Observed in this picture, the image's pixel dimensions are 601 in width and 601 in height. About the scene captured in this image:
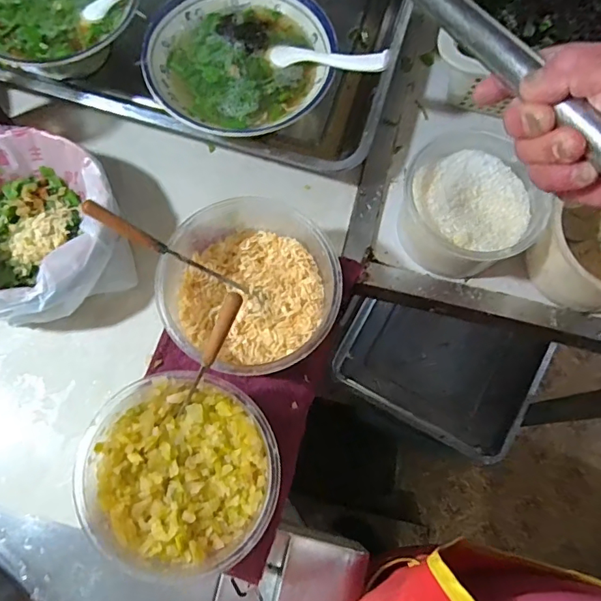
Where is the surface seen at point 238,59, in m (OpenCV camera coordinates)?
(-0.066, -0.253, 0.527)

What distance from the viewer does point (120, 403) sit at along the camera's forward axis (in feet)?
1.294

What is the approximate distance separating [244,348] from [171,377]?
7.5 centimetres

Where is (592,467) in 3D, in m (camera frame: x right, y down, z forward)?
(0.795, 0.459, 1.338)

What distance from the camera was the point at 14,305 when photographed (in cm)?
42.0

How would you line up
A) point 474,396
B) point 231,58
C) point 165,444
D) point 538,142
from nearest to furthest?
point 538,142 → point 165,444 → point 231,58 → point 474,396

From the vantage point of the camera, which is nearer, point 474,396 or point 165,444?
point 165,444

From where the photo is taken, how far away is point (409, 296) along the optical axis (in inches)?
20.11

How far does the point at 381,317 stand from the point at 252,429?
22.93 inches

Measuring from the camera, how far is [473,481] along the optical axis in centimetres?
131.2

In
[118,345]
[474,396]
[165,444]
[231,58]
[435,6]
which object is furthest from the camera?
[474,396]

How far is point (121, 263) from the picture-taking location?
49.4 cm

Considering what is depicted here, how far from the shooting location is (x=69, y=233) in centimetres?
48.1

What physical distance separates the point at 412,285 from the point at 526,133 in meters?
0.226

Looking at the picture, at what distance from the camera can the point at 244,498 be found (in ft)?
1.285

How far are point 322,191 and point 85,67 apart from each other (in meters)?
0.331

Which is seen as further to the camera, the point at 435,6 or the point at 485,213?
the point at 485,213

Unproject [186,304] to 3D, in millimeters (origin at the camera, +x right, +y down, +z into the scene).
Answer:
(-107, 5, 447)

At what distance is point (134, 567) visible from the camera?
350 millimetres

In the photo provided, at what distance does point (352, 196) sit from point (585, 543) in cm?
127.1

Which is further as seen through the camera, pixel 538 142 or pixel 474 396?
pixel 474 396

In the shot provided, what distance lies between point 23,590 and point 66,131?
1.647 feet

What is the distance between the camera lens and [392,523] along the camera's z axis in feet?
3.793
